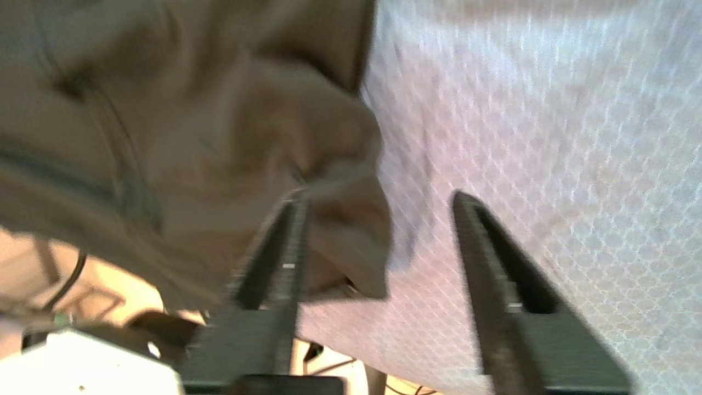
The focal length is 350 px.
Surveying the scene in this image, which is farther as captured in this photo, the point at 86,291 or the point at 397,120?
the point at 86,291

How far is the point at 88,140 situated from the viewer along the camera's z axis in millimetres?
228

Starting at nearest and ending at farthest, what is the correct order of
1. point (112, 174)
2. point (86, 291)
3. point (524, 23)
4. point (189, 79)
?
point (524, 23)
point (189, 79)
point (112, 174)
point (86, 291)

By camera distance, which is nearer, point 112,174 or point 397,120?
point 397,120

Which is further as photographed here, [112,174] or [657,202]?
[112,174]

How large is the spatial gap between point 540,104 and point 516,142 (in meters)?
0.018

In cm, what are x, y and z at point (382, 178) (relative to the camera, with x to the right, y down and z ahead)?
(1.8, -1.2, 18.1)

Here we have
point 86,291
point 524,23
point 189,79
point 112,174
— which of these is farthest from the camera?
point 86,291

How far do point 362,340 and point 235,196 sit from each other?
0.455 ft

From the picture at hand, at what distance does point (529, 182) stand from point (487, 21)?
71 mm

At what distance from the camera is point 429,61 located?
153 mm

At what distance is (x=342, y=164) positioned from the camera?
0.545 feet

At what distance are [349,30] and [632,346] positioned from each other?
0.686 ft

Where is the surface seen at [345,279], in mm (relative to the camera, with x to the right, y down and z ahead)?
(-1, 44, 201)

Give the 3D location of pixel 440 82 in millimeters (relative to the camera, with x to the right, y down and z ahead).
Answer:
(41, -52, 154)

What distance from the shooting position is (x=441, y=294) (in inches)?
7.88

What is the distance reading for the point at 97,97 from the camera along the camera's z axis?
20.9cm

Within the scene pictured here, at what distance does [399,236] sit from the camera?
0.191 metres

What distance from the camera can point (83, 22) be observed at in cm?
17.9

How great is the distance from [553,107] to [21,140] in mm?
328

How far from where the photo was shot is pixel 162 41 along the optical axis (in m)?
0.174

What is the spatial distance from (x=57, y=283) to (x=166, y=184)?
166.4 centimetres

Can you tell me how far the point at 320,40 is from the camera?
15.1cm
